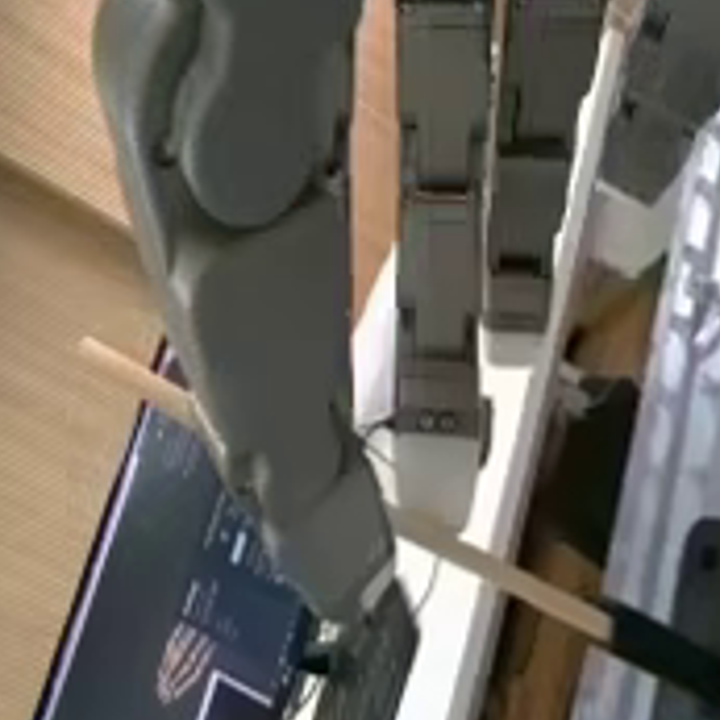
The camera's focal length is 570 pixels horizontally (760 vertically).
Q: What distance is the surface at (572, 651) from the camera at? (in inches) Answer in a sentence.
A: Measured from the camera, the surface at (572, 651) is 61.2 inches away.
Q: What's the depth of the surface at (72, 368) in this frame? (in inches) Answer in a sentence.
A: The surface at (72, 368) has a depth from the camera of 96.2 inches.
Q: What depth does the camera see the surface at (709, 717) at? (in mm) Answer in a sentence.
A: The camera sees the surface at (709, 717) at a depth of 150 millimeters.
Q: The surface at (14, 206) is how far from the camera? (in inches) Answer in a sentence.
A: The z-distance from the camera to the surface at (14, 206) is 96.5 inches.
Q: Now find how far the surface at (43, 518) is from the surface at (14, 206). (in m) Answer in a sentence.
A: From the surface at (14, 206) to the surface at (43, 518) it is 0.973 meters.
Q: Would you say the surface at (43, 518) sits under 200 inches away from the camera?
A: yes
